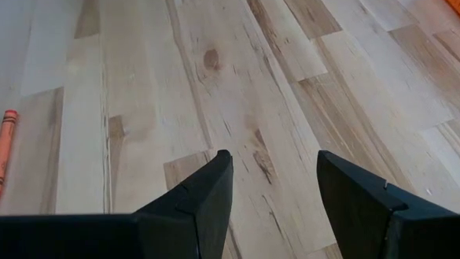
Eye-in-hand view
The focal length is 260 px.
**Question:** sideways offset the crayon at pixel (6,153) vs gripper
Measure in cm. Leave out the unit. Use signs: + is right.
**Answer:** -23.1

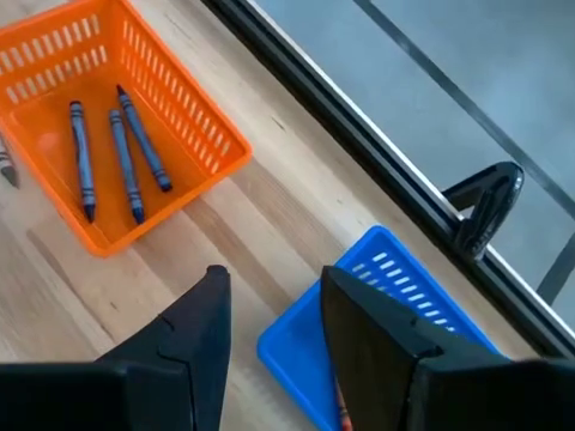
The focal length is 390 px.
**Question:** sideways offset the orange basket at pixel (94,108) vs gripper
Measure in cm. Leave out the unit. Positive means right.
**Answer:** -12.3

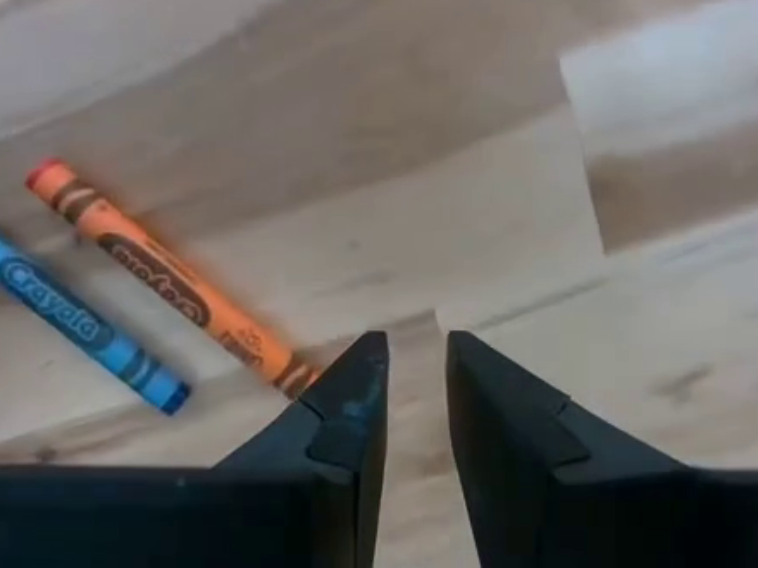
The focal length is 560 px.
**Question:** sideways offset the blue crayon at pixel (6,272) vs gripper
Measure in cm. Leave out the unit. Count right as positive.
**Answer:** -9.1

